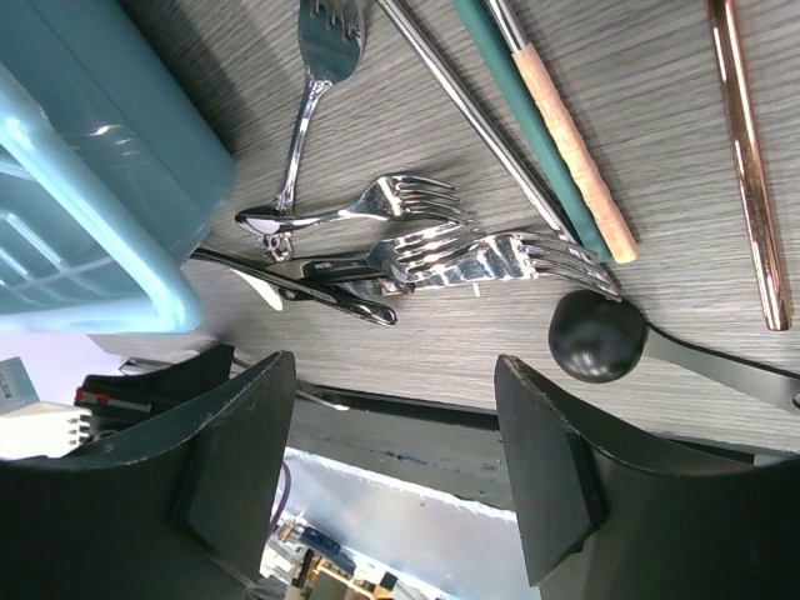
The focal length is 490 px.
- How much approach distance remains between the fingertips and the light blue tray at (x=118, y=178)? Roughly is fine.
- Around 6 centimeters to go.
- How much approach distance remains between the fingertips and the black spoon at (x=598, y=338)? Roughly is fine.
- Around 3 centimeters to go.
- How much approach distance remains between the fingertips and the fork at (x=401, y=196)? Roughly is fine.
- Around 9 centimeters to go.
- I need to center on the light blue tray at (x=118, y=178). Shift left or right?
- The answer is left.
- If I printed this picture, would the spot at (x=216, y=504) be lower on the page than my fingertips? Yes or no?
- Yes.
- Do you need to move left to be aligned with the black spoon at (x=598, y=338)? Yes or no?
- No.
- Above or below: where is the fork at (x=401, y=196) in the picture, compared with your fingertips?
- The fork at (x=401, y=196) appears above the fingertips in the picture.
